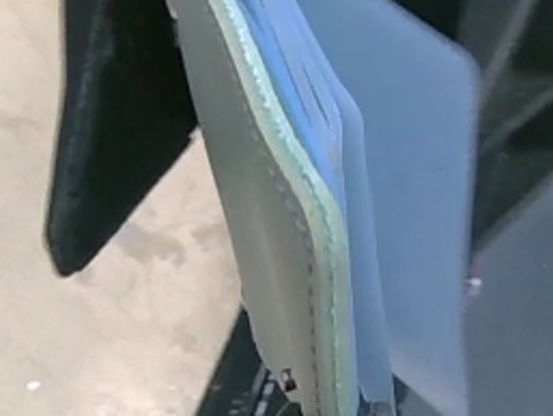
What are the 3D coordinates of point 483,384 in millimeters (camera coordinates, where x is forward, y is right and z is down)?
(700, 178, 152)

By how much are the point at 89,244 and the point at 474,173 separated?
9.1cm

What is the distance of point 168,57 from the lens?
0.229 metres

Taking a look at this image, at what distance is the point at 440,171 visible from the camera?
15.7 centimetres

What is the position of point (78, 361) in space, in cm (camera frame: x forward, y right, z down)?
(51.5, -11.7, 9.2)

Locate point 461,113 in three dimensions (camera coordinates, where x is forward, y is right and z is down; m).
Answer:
(0.157, 0.035, -0.018)

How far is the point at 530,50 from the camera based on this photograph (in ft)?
0.649

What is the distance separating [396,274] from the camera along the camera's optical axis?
0.159m

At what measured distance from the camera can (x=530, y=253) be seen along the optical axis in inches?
32.48

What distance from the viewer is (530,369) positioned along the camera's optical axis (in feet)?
2.451

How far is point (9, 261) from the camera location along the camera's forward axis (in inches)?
20.43

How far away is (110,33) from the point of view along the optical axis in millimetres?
204

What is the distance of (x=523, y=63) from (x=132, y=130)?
0.097 meters

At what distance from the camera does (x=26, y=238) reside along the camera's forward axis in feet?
1.748
